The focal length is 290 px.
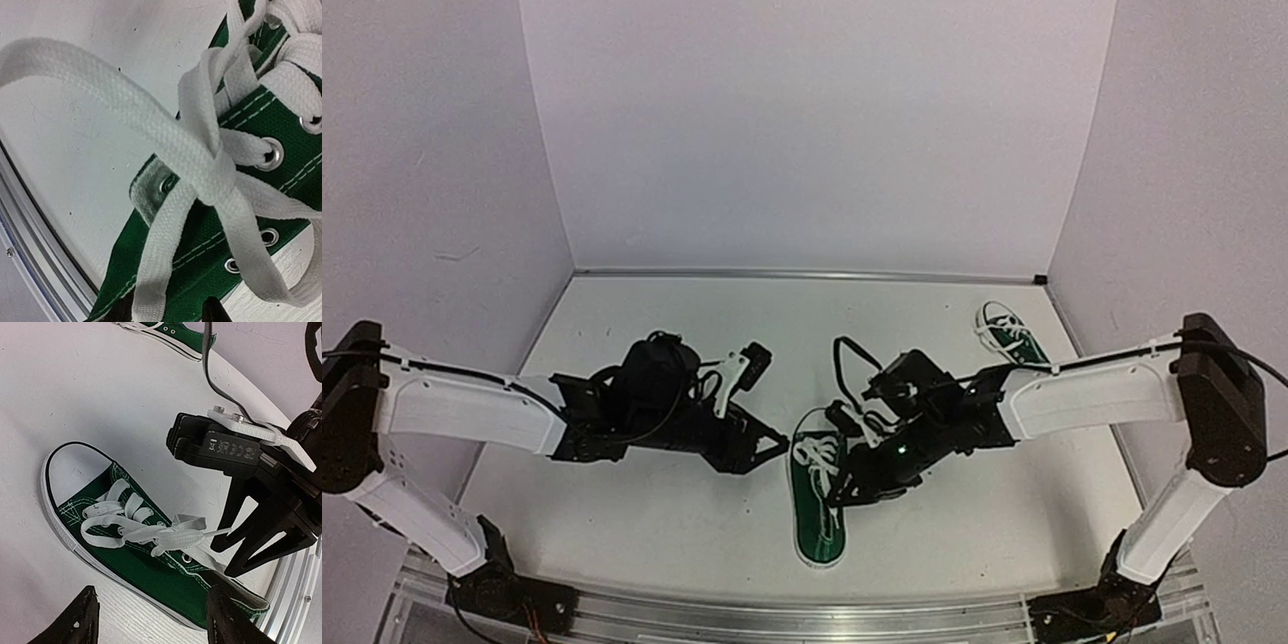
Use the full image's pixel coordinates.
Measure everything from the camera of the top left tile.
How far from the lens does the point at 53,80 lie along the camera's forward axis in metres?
0.226

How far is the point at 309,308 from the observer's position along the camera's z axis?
4.72 inches

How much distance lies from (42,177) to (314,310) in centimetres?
23.8

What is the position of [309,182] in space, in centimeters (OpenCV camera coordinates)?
(4.4, 0.7, 7.7)

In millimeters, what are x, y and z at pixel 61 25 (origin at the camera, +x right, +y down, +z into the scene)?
(-85, -115, 216)

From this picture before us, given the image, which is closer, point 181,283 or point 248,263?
point 248,263

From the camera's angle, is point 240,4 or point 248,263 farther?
point 240,4

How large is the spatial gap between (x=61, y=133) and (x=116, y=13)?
0.104 m

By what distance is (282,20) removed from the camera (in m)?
0.069

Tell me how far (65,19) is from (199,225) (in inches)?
8.22

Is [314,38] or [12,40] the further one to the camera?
[12,40]

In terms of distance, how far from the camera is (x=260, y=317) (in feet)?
0.449

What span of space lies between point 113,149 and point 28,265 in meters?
0.172

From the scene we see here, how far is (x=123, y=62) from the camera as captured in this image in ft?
0.583

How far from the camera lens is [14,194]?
0.271 meters

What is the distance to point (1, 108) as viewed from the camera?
0.984ft

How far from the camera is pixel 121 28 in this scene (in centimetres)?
17.6

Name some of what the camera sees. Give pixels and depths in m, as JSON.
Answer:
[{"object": "metal rail", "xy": [7, 213], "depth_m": 0.285}]
